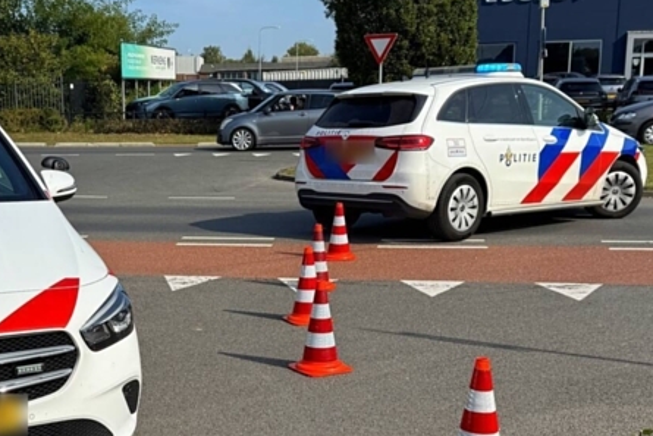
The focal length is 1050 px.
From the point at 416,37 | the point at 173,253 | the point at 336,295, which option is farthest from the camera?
the point at 416,37

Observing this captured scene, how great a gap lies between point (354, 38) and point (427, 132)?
20.4 metres

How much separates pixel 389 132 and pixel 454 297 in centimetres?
284

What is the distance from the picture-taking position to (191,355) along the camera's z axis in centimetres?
694

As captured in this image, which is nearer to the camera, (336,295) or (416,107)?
(336,295)

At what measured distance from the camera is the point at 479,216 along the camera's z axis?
39.6ft

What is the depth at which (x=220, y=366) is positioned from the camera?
669 centimetres

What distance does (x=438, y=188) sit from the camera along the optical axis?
1152 centimetres

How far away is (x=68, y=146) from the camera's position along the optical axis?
32977 mm

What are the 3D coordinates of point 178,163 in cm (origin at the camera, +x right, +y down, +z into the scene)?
(-341, -126, 2420)

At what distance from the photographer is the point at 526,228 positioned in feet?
43.6

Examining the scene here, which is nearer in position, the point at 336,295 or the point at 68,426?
the point at 68,426

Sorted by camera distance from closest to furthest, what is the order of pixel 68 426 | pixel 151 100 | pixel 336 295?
1. pixel 68 426
2. pixel 336 295
3. pixel 151 100

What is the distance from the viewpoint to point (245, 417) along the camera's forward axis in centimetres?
564

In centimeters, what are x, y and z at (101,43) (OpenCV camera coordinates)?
(-1284, -1000, 6020)

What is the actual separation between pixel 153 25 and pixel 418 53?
135 ft

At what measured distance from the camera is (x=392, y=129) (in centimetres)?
1131

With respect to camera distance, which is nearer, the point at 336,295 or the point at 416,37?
the point at 336,295

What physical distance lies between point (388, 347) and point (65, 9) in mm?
56464

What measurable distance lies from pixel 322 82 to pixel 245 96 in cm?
2183

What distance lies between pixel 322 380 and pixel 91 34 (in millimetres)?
56623

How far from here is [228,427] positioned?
5447mm

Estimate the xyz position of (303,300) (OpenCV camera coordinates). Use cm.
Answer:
(-18, 61, 788)
